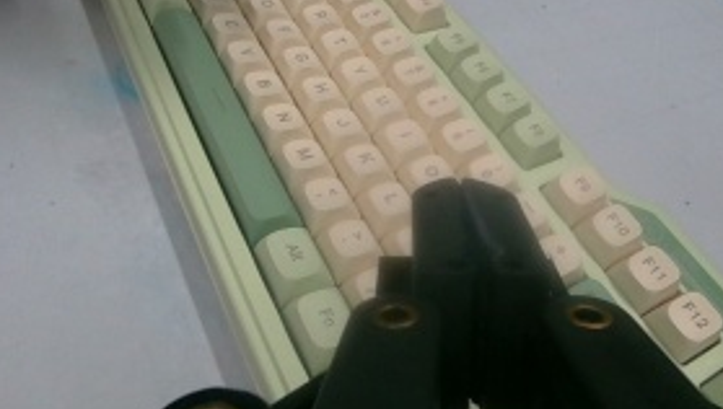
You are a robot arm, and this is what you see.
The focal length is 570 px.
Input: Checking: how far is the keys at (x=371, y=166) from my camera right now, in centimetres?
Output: 19.6 centimetres
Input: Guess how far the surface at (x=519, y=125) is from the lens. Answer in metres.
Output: 0.210 metres
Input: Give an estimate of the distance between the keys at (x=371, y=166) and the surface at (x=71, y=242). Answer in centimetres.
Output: 10.4 centimetres
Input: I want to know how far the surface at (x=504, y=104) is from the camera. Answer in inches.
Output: 8.5 inches
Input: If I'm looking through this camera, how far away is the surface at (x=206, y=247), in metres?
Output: 0.186 metres
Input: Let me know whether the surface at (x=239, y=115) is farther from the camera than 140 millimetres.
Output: yes
